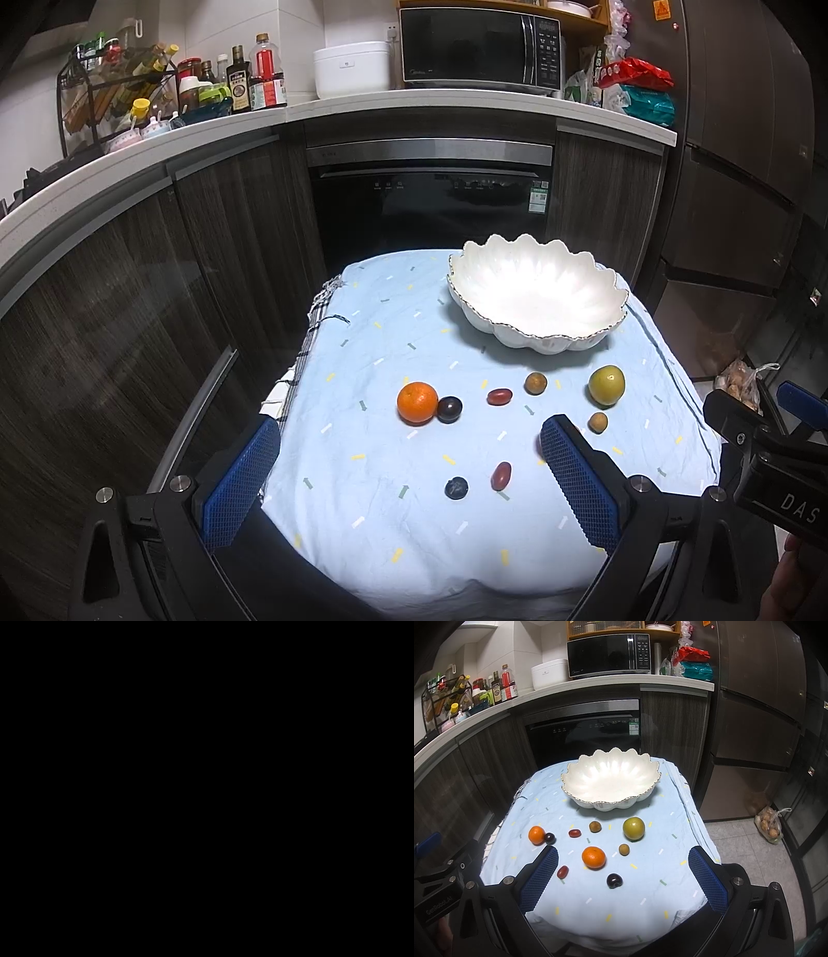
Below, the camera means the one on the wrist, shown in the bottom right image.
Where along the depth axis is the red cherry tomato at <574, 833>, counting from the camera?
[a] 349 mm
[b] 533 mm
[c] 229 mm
a
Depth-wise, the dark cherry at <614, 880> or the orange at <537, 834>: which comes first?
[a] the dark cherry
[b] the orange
a
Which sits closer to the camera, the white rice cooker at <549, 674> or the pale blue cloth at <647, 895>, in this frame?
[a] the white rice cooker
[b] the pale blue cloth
b
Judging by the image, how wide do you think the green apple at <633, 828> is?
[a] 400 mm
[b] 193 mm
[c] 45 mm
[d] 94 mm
c
